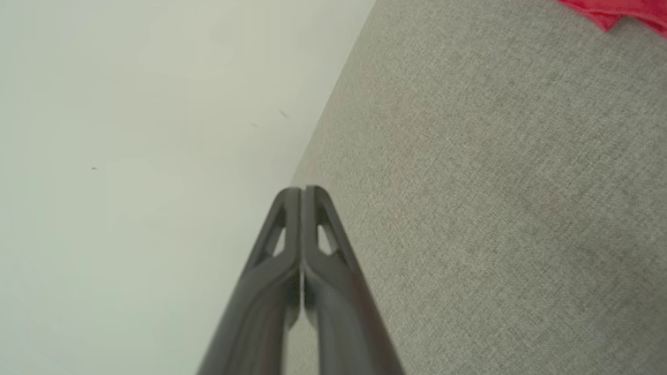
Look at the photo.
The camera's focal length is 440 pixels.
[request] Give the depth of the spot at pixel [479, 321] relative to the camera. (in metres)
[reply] 0.199 metres
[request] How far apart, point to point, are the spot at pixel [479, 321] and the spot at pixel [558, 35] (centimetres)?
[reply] 14.0 centimetres
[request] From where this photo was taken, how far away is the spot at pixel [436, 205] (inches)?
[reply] 9.8 inches
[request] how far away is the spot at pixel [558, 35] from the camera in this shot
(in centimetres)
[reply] 20.6 centimetres
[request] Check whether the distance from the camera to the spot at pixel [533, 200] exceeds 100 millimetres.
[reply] Yes
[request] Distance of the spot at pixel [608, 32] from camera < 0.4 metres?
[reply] Yes
